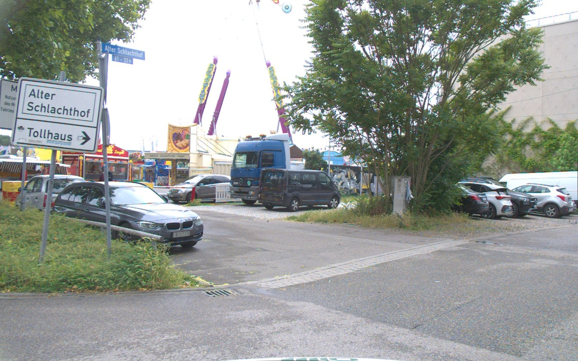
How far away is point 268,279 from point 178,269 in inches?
61.2

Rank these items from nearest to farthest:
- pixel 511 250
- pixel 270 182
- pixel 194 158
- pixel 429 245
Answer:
pixel 511 250
pixel 429 245
pixel 270 182
pixel 194 158

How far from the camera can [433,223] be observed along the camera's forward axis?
54.1 feet

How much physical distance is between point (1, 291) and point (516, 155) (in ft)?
136

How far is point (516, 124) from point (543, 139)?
8.24 ft

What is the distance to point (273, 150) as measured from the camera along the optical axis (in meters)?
25.9

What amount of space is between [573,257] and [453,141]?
367 inches

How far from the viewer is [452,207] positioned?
19525 millimetres

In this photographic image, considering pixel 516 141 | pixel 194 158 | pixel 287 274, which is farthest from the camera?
pixel 516 141

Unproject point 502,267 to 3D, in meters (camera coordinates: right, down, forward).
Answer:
(3.88, 1.59, 9.01)

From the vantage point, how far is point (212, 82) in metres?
72.1

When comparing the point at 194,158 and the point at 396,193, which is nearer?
the point at 396,193

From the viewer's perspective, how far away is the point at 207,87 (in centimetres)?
7109

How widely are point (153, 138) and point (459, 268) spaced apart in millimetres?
64558

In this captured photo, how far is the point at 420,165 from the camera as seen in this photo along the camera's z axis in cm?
1708

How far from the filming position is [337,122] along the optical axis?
1981cm

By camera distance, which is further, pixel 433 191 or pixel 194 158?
pixel 194 158

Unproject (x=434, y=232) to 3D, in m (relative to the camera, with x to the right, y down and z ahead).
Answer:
(4.29, 1.59, 14.81)

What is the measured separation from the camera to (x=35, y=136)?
7.38 metres

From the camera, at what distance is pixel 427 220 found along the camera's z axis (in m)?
16.6

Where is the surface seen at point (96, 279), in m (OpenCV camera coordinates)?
(-2.88, 1.43, 7.11)

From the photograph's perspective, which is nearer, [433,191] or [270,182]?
[433,191]

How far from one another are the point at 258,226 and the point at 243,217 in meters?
3.48
